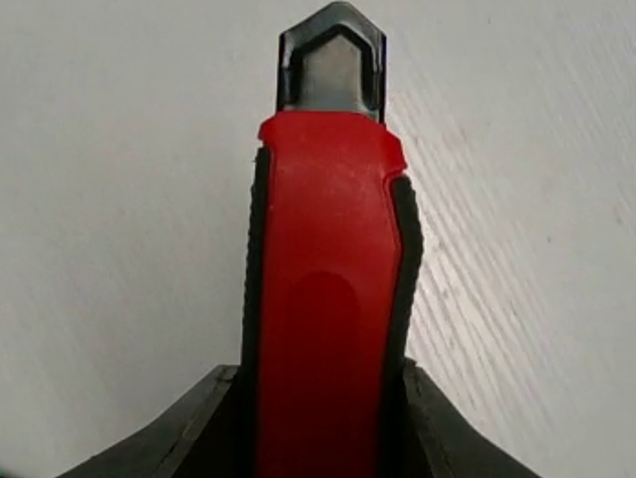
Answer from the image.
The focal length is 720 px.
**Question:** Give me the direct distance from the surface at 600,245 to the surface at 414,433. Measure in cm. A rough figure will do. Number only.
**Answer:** 26

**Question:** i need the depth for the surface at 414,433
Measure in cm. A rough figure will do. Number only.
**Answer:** 11

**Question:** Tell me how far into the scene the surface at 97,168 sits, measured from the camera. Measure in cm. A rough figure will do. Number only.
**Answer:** 34

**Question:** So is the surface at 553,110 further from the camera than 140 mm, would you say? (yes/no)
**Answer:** yes

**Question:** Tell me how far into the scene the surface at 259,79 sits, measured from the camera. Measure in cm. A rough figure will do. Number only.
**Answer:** 34

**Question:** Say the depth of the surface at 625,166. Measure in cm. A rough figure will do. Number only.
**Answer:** 33

